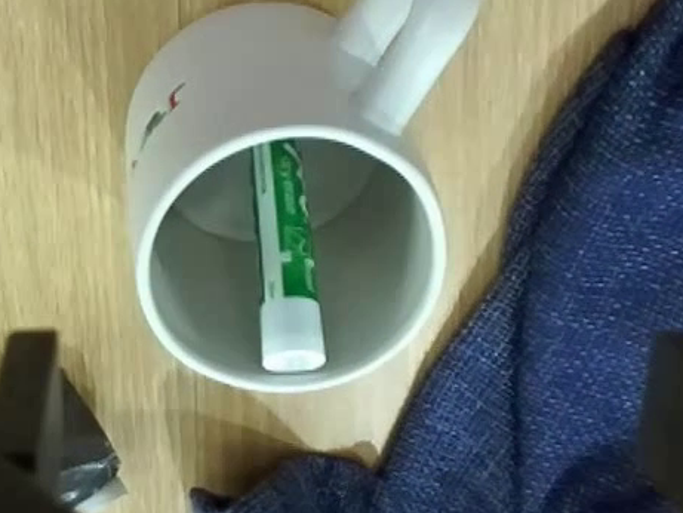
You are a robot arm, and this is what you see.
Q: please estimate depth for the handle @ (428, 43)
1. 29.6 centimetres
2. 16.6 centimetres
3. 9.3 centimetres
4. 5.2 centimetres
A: 1
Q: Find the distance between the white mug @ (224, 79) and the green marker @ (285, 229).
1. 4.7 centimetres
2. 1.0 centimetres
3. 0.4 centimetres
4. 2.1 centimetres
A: 1
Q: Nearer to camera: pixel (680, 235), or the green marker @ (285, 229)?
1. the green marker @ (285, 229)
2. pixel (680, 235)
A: 1
